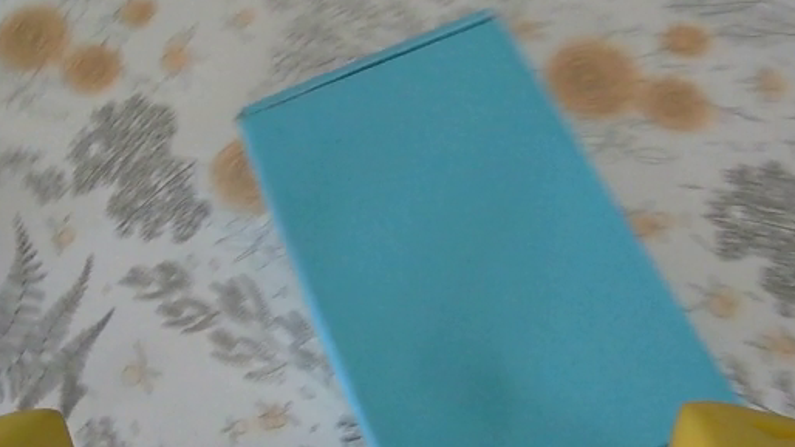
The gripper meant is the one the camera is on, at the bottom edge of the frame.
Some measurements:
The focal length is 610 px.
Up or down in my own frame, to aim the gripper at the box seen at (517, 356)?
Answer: Down.
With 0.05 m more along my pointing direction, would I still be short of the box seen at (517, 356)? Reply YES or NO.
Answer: YES.
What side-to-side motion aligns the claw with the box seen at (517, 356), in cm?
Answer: Right by 5.8 cm.
